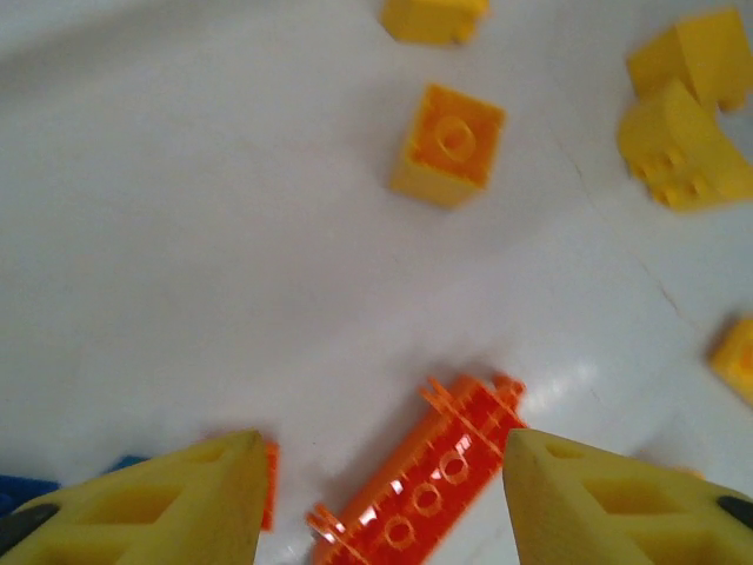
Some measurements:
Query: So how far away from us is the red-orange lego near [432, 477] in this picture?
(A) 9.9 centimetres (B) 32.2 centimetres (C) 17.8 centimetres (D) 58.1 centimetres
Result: C
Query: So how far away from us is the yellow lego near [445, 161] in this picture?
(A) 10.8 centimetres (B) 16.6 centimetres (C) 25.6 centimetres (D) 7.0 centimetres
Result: B
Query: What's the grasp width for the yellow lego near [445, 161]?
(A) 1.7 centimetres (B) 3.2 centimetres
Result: B
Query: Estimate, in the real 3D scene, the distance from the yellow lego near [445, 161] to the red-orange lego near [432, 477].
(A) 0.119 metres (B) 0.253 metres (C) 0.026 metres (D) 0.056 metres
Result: A
